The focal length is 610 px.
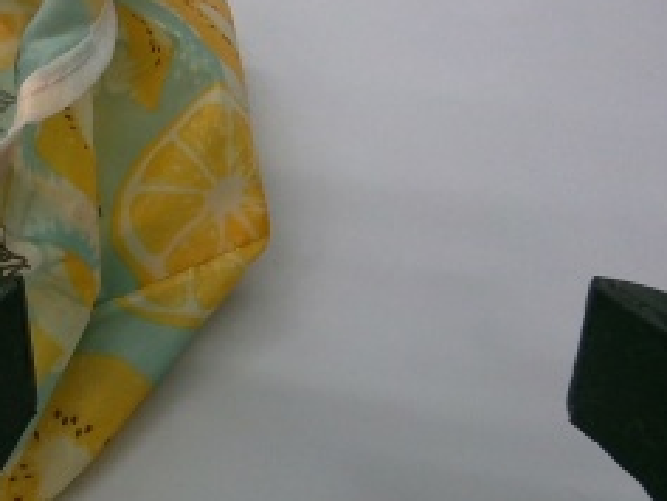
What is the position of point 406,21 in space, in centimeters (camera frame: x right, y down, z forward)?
(2.6, -8.5, 23.3)

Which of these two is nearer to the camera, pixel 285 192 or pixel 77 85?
pixel 77 85

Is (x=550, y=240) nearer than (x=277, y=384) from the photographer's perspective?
No

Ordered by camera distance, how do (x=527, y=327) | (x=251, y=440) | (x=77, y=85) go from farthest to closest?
(x=527, y=327) > (x=251, y=440) > (x=77, y=85)

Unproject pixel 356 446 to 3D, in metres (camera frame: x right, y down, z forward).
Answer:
(0.005, 0.044, 0.140)

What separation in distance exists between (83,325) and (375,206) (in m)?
0.095

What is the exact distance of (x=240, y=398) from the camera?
0.142 metres

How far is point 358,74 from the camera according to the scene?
21.3cm

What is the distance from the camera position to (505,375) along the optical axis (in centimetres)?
15.5

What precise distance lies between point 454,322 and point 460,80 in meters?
0.094

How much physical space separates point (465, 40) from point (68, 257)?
0.173 metres

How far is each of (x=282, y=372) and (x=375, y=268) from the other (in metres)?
0.040

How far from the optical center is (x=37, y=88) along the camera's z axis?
0.092m

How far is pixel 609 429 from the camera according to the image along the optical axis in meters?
0.096

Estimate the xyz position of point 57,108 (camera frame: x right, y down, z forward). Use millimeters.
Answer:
(-45, -23, 94)

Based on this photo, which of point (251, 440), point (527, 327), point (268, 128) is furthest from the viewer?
point (268, 128)

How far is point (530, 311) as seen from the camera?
0.167 metres

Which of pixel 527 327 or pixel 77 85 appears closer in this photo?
pixel 77 85

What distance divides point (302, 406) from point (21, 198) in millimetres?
79

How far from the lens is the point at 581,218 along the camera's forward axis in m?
0.187

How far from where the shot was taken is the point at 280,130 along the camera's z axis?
0.636 feet

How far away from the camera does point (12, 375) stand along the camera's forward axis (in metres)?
0.077

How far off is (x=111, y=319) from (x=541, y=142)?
0.145 meters
